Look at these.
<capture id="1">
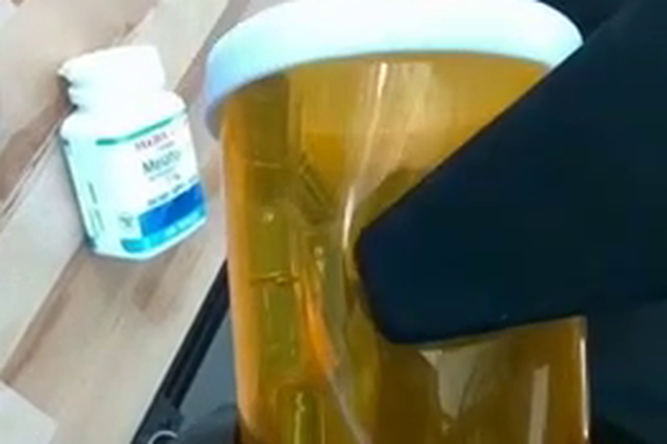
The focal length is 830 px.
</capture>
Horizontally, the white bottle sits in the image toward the left.
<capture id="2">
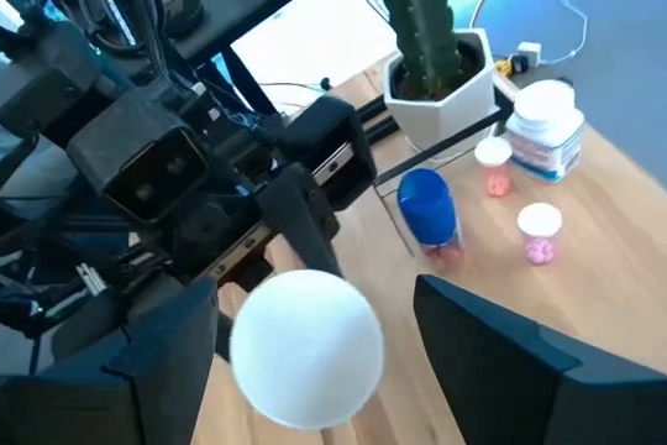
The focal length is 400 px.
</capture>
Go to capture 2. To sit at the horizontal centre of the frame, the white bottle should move left.
